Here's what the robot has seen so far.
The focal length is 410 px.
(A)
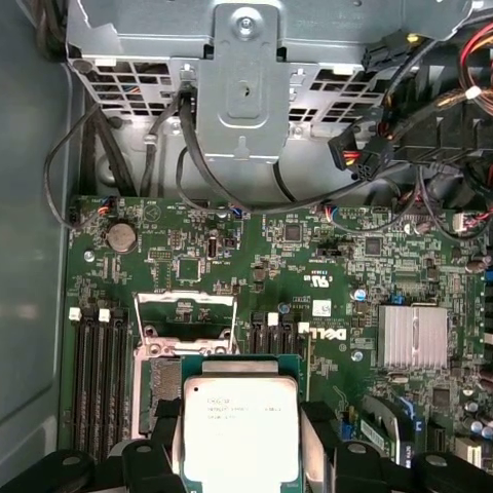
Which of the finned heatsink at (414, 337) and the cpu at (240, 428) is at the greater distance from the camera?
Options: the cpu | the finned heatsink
the finned heatsink
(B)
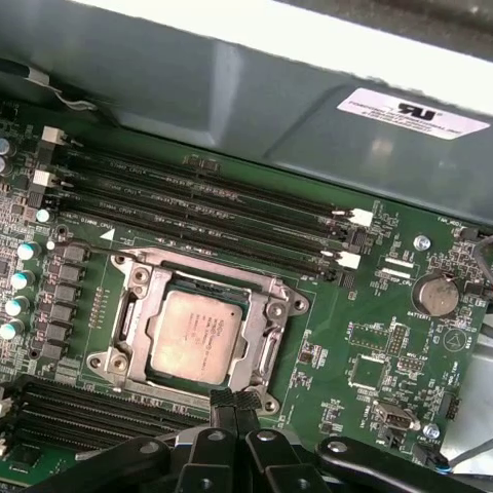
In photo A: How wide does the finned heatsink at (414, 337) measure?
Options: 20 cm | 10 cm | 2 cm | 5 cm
5 cm
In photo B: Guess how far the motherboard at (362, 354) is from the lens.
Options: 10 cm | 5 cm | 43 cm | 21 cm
21 cm
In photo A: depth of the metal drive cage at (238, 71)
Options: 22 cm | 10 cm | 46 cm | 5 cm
22 cm
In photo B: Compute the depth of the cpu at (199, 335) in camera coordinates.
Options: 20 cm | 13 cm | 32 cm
20 cm
